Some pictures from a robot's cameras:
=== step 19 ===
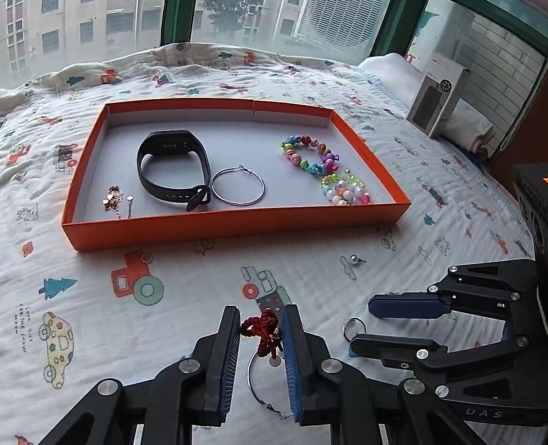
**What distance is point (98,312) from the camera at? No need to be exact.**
About 6 inches from the camera.

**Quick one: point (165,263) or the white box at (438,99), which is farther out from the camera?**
The white box at (438,99) is more distant.

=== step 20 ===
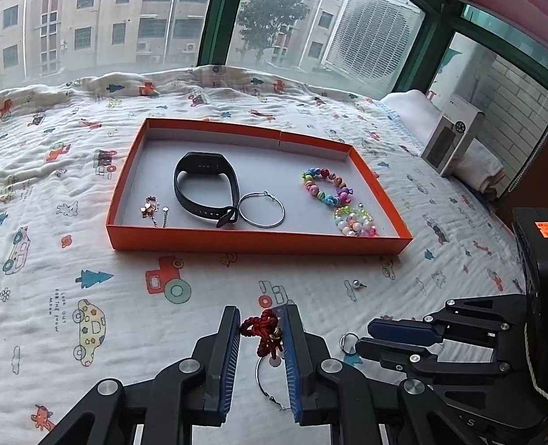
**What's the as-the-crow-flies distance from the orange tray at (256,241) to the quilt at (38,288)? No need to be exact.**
Around 8 inches, point to point.

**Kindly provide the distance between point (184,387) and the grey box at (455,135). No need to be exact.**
About 24 inches apart.

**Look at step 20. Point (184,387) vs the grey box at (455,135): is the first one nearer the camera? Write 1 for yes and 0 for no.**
1

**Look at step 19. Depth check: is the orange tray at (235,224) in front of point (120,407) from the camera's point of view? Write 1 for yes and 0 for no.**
0

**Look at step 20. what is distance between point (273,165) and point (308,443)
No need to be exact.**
Close to 12 inches.

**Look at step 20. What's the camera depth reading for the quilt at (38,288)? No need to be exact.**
About 6 inches from the camera.

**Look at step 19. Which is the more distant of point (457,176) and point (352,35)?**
My answer is point (352,35).

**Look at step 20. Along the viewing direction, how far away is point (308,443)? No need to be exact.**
5 inches from the camera.

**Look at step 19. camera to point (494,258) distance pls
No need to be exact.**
Roughly 11 inches from the viewpoint.

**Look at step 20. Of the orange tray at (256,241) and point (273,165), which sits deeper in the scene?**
Point (273,165) is the farther one.

